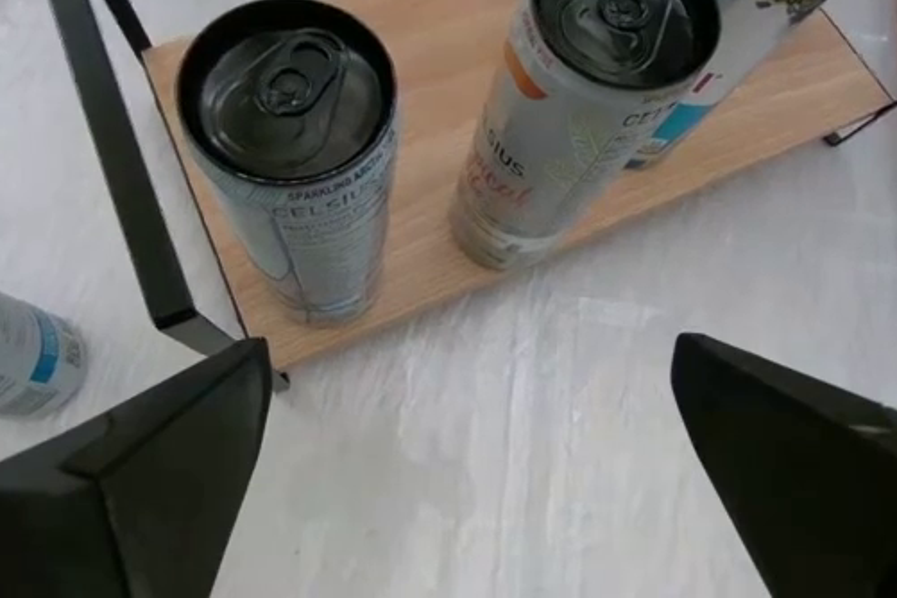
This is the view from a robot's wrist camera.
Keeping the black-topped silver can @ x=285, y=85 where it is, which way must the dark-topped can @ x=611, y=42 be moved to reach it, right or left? Left.
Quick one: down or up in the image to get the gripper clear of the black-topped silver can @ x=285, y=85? Down.
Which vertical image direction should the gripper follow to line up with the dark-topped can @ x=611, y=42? Up.
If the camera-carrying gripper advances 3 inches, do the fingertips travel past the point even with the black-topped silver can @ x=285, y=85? Yep.
